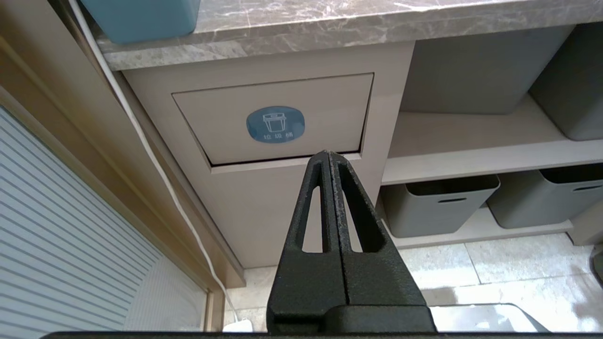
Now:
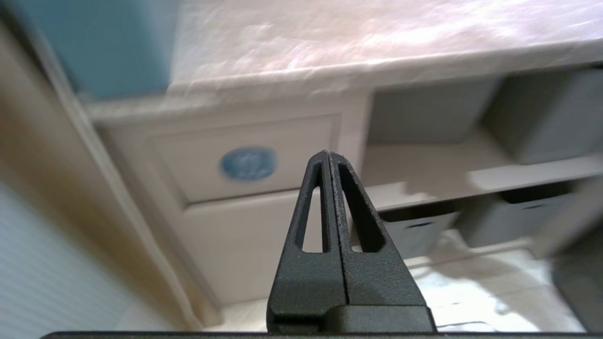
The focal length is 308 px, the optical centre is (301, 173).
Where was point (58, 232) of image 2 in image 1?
[87, 186]
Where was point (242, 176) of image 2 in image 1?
[269, 138]
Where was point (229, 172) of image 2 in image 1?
[254, 134]
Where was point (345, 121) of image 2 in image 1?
[380, 81]
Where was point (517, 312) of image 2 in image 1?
[548, 297]
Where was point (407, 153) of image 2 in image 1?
[444, 123]
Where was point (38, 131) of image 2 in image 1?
[63, 81]
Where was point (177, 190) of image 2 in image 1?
[202, 151]
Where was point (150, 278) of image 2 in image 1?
[176, 238]
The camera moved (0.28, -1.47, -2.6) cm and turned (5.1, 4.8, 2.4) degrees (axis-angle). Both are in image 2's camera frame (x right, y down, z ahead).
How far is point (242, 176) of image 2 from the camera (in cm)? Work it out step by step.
In image 1: (269, 138)
Lens distortion: small
Without the rotation = (269, 138) rotated by (-5.1, -4.8, -2.4) degrees = (242, 167)
Disparity in y = 167 - 176 = -9 px, too small to triangulate
Depth by eye ≈ 59.8 cm
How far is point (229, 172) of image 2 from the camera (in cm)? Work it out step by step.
In image 1: (254, 134)
Lens distortion: small
Without the rotation = (254, 134) rotated by (-5.1, -4.8, -2.4) degrees = (227, 164)
Disparity in y = 164 - 172 = -8 px, too small to triangulate
Depth by eye ≈ 57.8 cm
